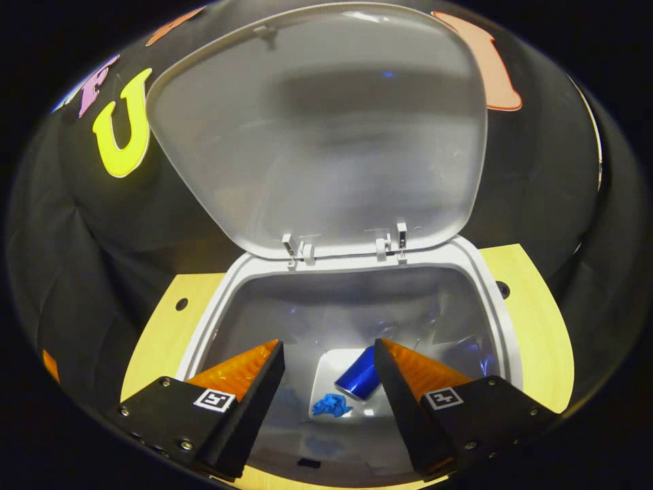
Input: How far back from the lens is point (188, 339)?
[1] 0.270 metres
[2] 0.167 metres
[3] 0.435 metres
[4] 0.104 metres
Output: [3]
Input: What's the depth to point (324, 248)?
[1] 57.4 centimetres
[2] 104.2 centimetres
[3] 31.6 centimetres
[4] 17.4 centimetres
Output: [4]
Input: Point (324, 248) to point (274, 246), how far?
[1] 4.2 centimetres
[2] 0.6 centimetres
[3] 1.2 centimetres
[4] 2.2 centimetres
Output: [1]
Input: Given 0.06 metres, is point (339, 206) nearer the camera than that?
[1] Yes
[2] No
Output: [2]
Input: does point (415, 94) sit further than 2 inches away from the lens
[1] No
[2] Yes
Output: [2]
